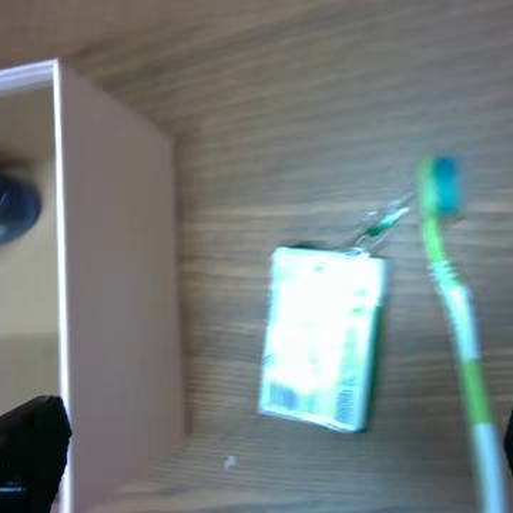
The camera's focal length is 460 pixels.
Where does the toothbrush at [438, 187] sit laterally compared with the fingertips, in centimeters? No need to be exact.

Right by 8 cm.

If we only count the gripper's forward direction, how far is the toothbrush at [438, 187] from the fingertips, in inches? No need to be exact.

6 in.

